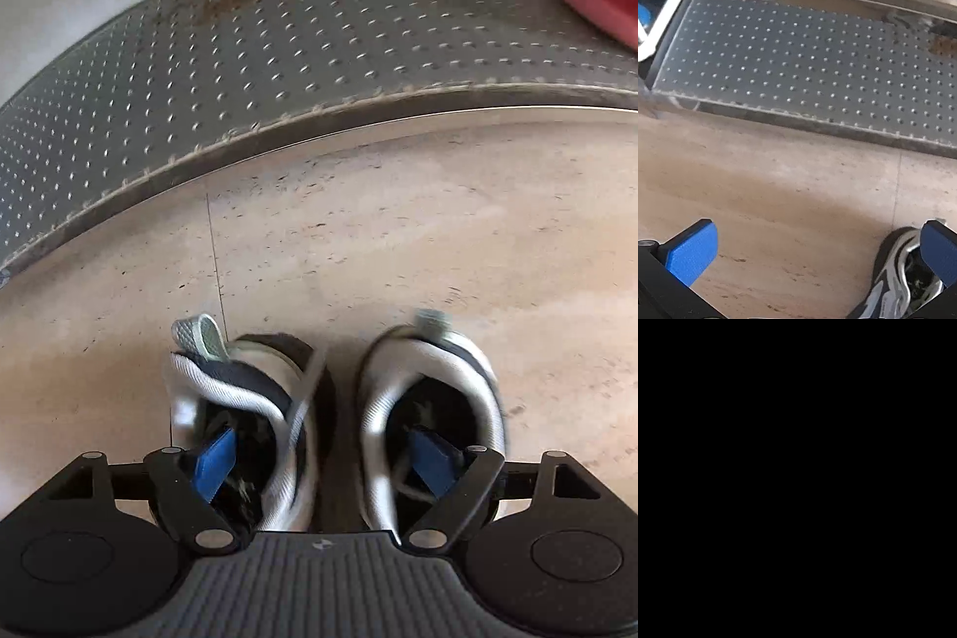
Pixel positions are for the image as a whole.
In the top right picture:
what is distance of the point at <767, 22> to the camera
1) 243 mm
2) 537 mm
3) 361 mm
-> 2) 537 mm
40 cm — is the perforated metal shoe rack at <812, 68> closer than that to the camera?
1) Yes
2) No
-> 2) No
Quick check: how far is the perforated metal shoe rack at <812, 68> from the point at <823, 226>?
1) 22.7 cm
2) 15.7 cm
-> 1) 22.7 cm
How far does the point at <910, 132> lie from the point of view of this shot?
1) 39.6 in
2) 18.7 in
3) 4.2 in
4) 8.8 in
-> 2) 18.7 in
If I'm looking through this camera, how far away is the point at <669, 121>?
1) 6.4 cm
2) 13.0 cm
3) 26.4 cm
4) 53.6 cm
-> 4) 53.6 cm
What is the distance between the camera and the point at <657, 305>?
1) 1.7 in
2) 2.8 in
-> 2) 2.8 in
